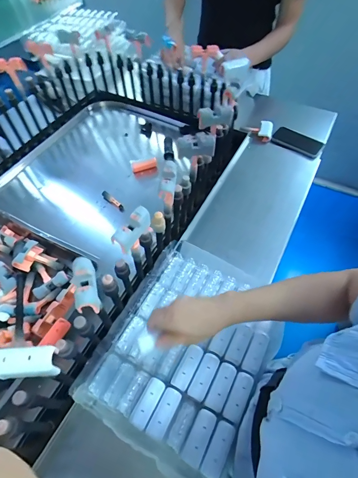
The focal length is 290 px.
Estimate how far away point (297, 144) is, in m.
0.887
